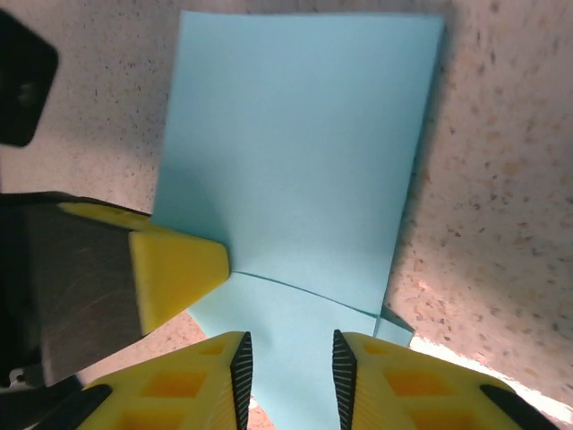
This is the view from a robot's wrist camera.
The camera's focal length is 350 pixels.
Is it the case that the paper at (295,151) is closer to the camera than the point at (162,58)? yep
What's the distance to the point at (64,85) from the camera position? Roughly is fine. 33 cm
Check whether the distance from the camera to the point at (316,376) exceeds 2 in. yep
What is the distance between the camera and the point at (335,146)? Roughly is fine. 13 cm
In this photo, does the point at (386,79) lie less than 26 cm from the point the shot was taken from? yep
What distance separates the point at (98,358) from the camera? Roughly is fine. 11 cm
